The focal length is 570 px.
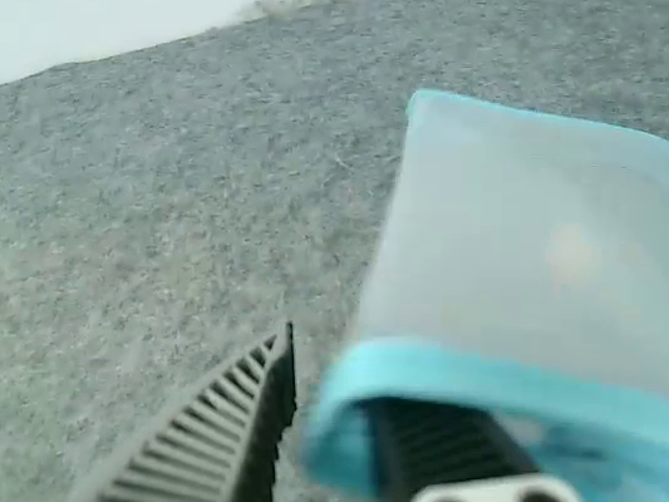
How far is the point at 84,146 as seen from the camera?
0.995 ft

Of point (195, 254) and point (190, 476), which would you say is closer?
point (190, 476)

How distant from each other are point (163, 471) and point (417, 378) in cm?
4.1

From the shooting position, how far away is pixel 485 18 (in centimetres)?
30.0

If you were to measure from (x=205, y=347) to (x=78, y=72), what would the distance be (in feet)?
0.725

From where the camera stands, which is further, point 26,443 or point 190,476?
point 26,443

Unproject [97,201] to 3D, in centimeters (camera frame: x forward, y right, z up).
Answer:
(27.7, -11.3, 2.4)

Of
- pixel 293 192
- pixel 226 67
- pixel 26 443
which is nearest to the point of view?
pixel 26 443

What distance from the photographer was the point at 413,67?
287mm

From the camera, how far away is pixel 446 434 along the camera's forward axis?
0.291ft

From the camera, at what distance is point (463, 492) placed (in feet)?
0.242

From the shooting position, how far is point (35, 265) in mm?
260

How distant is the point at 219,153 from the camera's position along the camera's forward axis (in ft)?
0.917

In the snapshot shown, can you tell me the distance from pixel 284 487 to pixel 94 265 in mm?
132

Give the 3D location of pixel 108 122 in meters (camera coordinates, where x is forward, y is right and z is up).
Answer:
(0.312, -0.122, 0.070)

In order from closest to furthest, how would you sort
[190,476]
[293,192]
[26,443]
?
1. [190,476]
2. [26,443]
3. [293,192]

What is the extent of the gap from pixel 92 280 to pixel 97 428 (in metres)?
0.067

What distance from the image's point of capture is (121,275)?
24.7 cm

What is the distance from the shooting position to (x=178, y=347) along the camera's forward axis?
22.2 cm

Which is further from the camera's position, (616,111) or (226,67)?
(226,67)

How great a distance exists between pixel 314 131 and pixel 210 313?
102 millimetres

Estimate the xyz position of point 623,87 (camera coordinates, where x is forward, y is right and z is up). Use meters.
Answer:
(0.252, 0.131, 0.074)

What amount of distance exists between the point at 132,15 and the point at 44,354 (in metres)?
0.217
